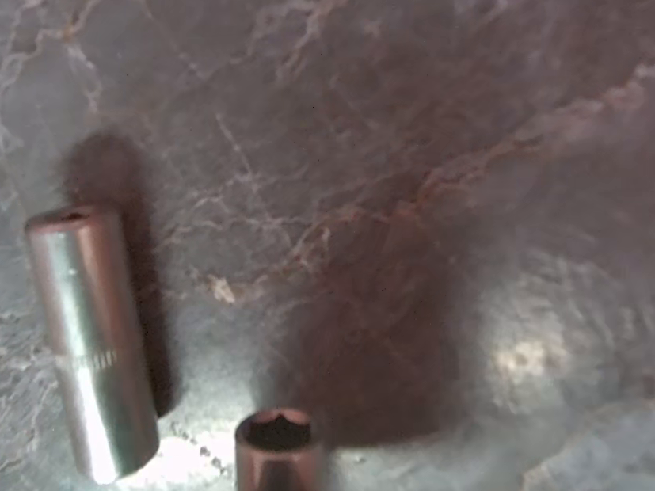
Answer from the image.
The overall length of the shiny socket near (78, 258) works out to 49 mm.
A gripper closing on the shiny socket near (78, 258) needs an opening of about 15 mm.
